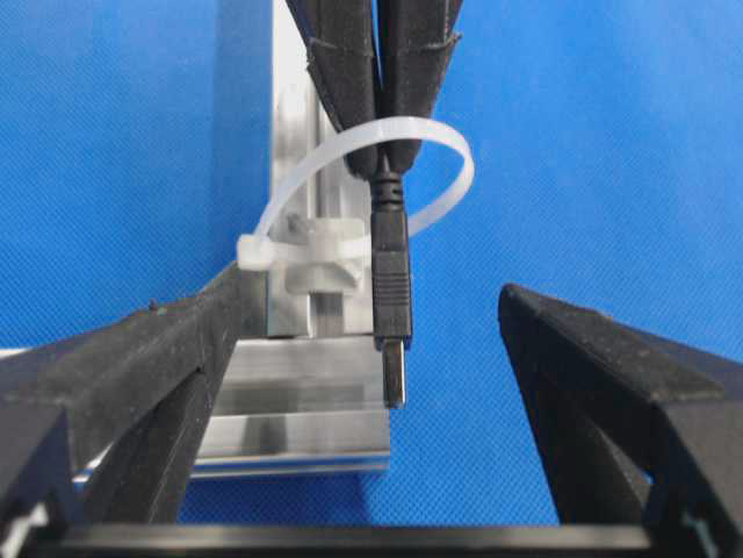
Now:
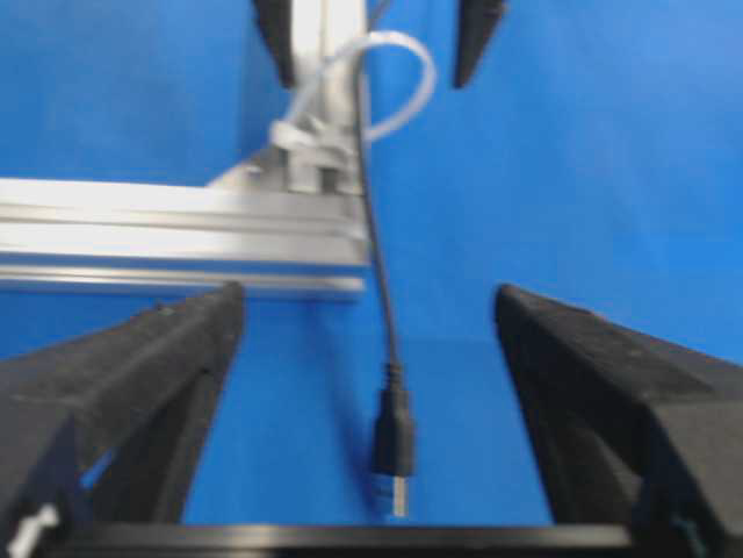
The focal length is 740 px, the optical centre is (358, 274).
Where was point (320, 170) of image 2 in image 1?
[318, 294]
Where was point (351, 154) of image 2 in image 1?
[360, 269]
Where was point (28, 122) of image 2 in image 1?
out of view
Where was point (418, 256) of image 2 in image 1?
[468, 388]
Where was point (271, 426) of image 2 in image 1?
out of view
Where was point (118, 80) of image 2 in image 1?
[47, 145]
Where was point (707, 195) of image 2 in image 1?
out of view
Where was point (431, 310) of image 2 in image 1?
[490, 477]
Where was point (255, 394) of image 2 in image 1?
out of view
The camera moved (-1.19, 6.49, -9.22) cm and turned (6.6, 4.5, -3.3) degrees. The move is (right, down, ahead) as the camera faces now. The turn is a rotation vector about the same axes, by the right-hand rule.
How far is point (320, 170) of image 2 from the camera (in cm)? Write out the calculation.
Same point in image 1: (318, 294)
Lens distortion: small
With the camera's turn undone = (318, 294) rotated by (-6.6, -4.5, 3.3) degrees = (255, 376)
Parallax in y = 376 - 170 = 206 px
Pixels from centre = 376 - 274 = 102 px
Depth = (focal length · move down - pixels from centre · move ahead) / parallax = (740 · 6.49 - 102 · (-9.22)) / 206 = (4802.6 - (-940.44)) / 206 = 5743.04 / 206 = 27.9 cm
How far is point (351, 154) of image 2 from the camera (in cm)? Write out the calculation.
Same point in image 1: (360, 269)
Lens distortion: small
With the camera's turn undone = (360, 269) rotated by (-6.6, -4.5, 3.3) degrees = (299, 353)
Parallax in y = 353 - 154 = 199 px
Pixels from centre = 353 - 274 = 79 px
Depth = (focal length · move down - pixels from centre · move ahead) / parallax = (740 · 6.49 - 79 · (-9.22)) / 199 = (4802.6 - (-728.38)) / 199 = 5530.98 / 199 = 27.8 cm
